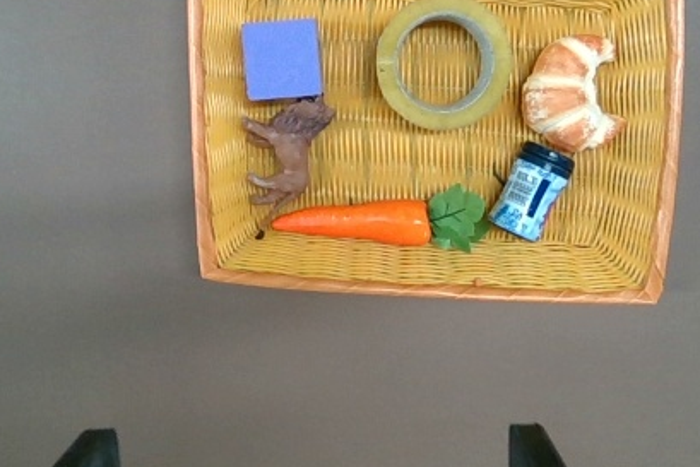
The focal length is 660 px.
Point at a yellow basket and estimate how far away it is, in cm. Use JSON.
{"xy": [601, 252], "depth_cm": 60.3}
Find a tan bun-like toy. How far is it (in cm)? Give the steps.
Location: (563, 108)
Edge pixels: (562, 37), (577, 149)
Apparent span = √((577 − 562)² + (149 − 37)²) = 113 px
True span ≈ 9.4 cm
Depth = focal length × true span ÷ apparent span = 660 × 9.4 ÷ 113 = 54.9 cm
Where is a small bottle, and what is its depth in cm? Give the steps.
Location: (539, 175)
Edge pixels: (513, 232), (551, 151)
Apparent span = √((551 − 513)² + (232 − 151)²) = 89 px
True span ≈ 7.6 cm
Depth = focal length × true span ÷ apparent span = 660 × 7.6 ÷ 89 = 56.4 cm
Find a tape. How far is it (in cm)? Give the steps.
Location: (456, 9)
Edge pixels: (377, 62), (510, 62)
Apparent span = 510 − 377 = 133 px
True span ≈ 11.0 cm
Depth = focal length × true span ÷ apparent span = 660 × 11.0 ÷ 133 = 54.6 cm
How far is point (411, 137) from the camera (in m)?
0.603
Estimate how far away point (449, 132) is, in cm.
60.0
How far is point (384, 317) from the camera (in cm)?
63.0
